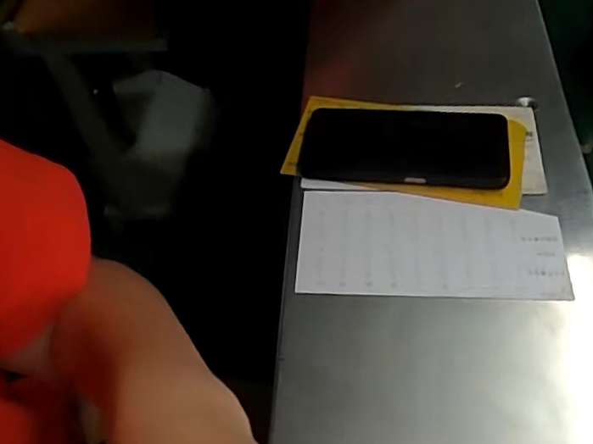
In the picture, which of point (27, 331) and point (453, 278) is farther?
point (453, 278)

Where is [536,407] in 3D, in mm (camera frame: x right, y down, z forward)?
(148, 114, 364)

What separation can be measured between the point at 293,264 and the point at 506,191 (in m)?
0.178

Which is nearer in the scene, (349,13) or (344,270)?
(344,270)

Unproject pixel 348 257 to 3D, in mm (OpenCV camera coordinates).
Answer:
(39, 27, 448)

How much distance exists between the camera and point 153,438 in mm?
189

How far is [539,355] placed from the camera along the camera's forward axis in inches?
15.14

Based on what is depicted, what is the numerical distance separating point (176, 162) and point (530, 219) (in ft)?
3.557

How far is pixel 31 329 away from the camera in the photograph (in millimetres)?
304

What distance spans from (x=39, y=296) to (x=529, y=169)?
14.73 inches

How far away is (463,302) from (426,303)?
26mm

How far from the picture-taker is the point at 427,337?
40.1cm

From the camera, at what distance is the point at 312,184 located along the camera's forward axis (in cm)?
49.8

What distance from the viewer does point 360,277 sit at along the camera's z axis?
1.430ft

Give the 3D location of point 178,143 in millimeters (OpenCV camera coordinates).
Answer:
(-283, -188, 1417)

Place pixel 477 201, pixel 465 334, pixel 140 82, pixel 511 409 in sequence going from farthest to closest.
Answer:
1. pixel 140 82
2. pixel 477 201
3. pixel 465 334
4. pixel 511 409

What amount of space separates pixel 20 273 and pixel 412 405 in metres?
0.243

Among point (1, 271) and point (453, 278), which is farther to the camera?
point (453, 278)

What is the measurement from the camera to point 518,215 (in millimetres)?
459

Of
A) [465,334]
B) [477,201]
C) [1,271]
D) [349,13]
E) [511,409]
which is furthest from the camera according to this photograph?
[349,13]

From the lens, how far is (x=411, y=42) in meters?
1.187

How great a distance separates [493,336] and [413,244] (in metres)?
0.092

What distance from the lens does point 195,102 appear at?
1.440 meters
